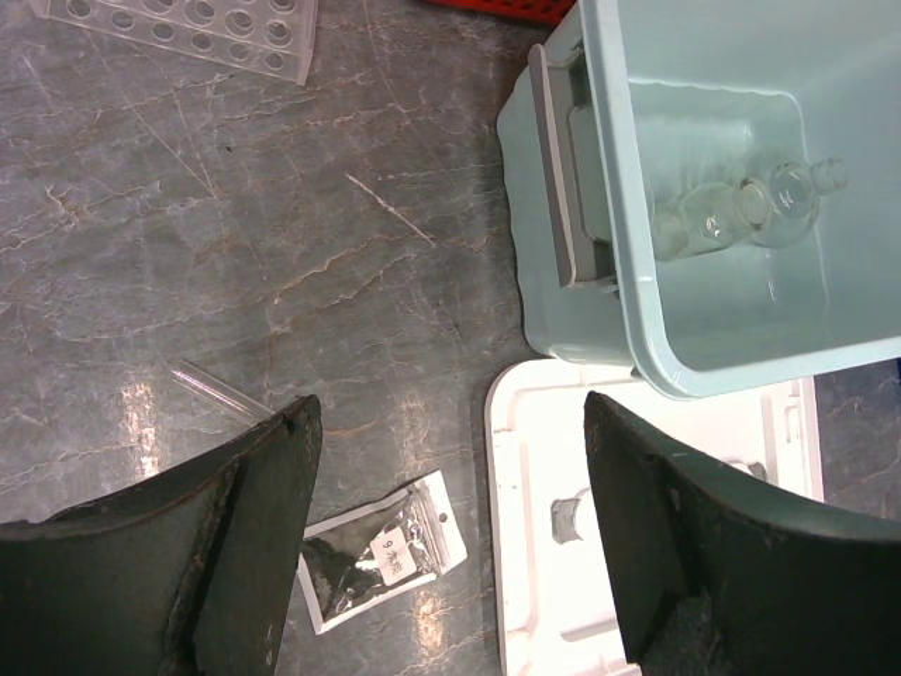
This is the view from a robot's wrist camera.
camera range to the teal bin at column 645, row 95:
0.382 meters
forward distance from the jaw tips along the approach axis to the packet:
0.034 meters
the teal bin left or right of hand:
right
lateral correction for the packet:
0.040 meters to the left
